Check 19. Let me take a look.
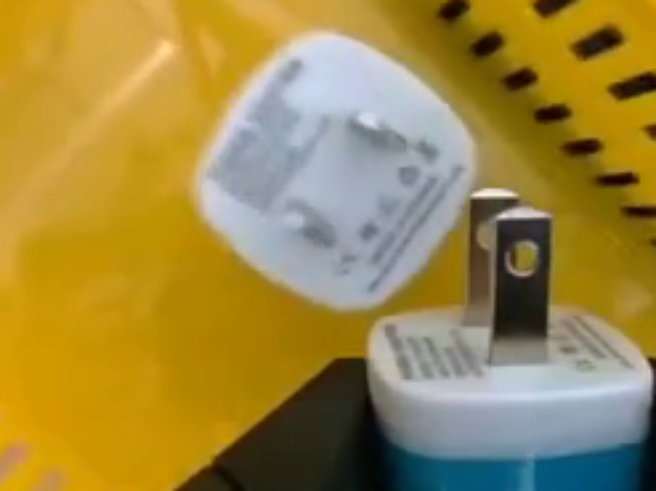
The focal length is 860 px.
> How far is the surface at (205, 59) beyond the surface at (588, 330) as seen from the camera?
The surface at (205, 59) sits 1.7 inches further back.
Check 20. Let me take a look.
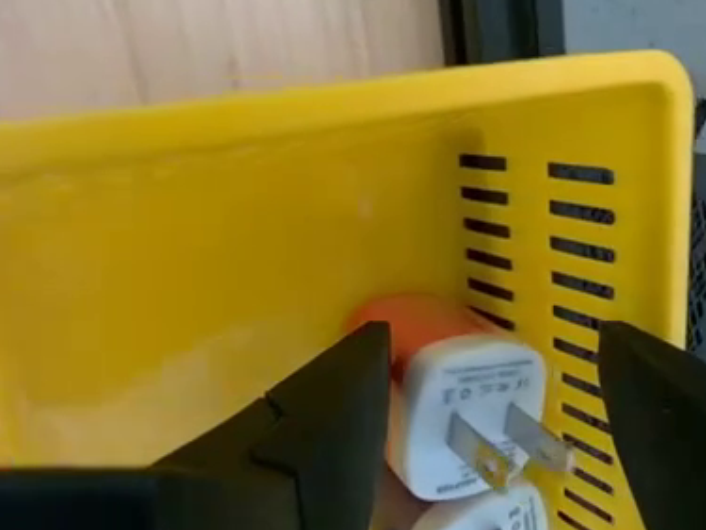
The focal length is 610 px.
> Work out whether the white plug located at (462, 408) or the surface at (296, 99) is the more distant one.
My answer is the white plug located at (462, 408).
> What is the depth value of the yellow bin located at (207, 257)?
The yellow bin located at (207, 257) sits about 5.1 inches away.
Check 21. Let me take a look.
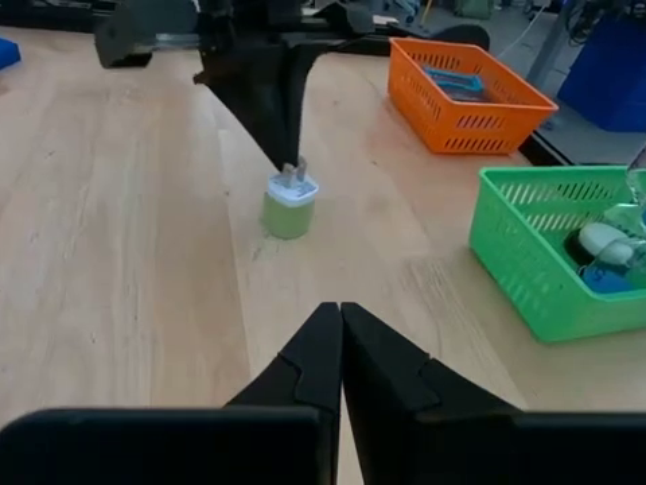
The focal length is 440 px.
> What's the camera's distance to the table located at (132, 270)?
The camera is 9.8 inches from the table located at (132, 270).
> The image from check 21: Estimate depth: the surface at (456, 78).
Depth: 18.9 inches.
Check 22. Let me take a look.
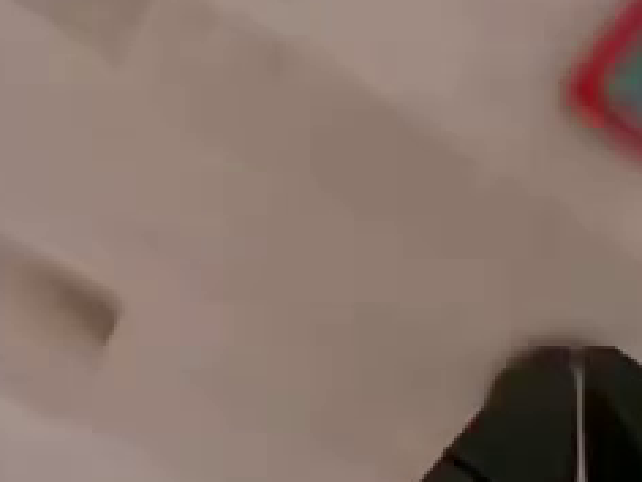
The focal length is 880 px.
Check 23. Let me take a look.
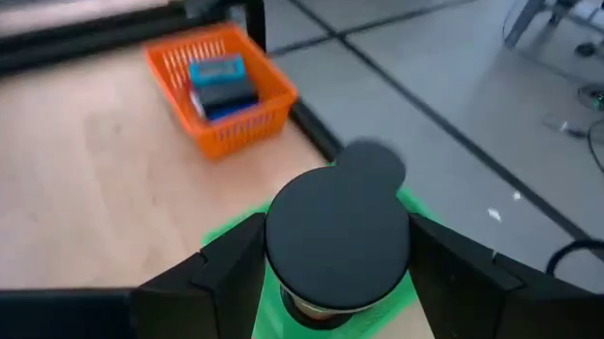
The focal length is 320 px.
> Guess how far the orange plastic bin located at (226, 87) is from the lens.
Estimated at 13.7 inches.
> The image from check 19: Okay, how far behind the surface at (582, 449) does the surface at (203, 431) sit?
It's 2.6 inches farther away.
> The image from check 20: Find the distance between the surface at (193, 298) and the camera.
It's roughly 5.1 inches from the lens.
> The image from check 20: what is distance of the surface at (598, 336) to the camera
I'd estimate 4.3 inches.
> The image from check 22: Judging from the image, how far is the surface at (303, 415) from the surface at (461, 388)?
2.0 inches or so.
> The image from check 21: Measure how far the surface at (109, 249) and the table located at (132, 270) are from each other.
Straight line: 0.9 inches.
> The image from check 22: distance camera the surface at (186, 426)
11.3 inches or so.
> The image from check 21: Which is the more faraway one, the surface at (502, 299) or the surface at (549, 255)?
It would be the surface at (502, 299).
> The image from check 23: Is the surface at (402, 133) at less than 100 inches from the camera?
yep
